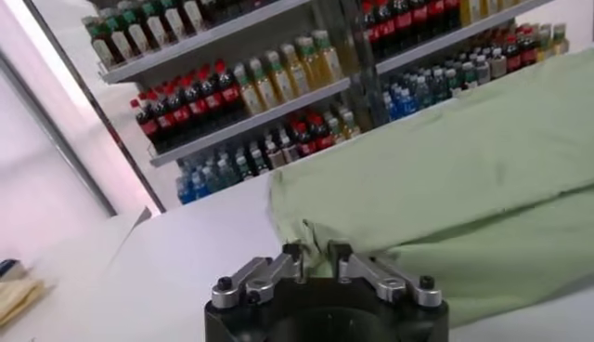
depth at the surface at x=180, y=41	45.8 inches
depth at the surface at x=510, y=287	8.0 inches
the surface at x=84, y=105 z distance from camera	73.2 inches
